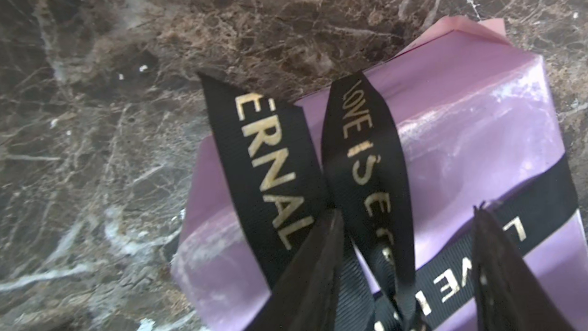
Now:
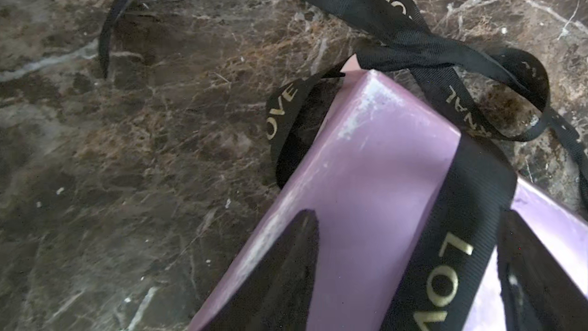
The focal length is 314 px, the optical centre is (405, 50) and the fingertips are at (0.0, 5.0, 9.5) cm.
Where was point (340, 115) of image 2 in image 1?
[496, 76]
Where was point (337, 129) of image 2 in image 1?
[491, 87]
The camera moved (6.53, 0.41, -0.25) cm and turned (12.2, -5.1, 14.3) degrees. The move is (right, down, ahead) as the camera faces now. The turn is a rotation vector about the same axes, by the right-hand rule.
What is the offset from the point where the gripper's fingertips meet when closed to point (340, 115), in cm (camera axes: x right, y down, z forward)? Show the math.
In image 1: (496, 76)
Lens distortion: small
Without the rotation = (496, 76) rotated by (-12.2, 5.1, -14.3) degrees = (543, 118)
Parallax in x = 543 - 340 = 203 px
Pixels from centre = 543 - 405 = 138 px
Depth = (focal length × move right - pixels from centre × move ahead) / parallax = (314 × 6.53 - 138 × (-0.25)) / 203 = (2050.42 - (-34.5)) / 203 = 2084.92 / 203 = 10.3 cm
Right of the camera = (x - centre x) × depth / focal length = (340 - 405) × 10.3 / 314 = -2.1 cm
Down from the camera = (y - centre y) × depth / focal length = (115 - 50) × 10.3 / 314 = 2.1 cm
From the fingertips = (right, down, depth) - fingertips = (-2.1, 2.1, 10.3) - (0.0, 5.0, 9.5) = (-2.1, -2.9, 0.8) cm
If I closed now, would that point be between the fingertips? no
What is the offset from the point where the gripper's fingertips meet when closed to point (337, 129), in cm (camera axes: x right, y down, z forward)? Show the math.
In image 1: (491, 87)
Lens distortion: small
Without the rotation = (491, 87) rotated by (-12.2, 5.1, -14.3) degrees = (542, 131)
Parallax in x = 542 - 337 = 205 px
Pixels from centre = 542 - 405 = 137 px
Depth = (focal length × move right - pixels from centre × move ahead) / parallax = (314 × 6.53 - 137 × (-0.25)) / 205 = (2050.42 - (-34.25)) / 205 = 2084.67 / 205 = 10.2 cm
Right of the camera = (x - centre x) × depth / focal length = (337 - 405) × 10.2 / 314 = -2.2 cm
Down from the camera = (y - centre y) × depth / focal length = (129 - 50) × 10.2 / 314 = 2.6 cm
From the fingertips = (right, down, depth) - fingertips = (-2.2, 2.6, 10.2) - (0.0, 5.0, 9.5) = (-2.2, -2.4, 0.7) cm
If I closed now, would that point be between the fingertips? no
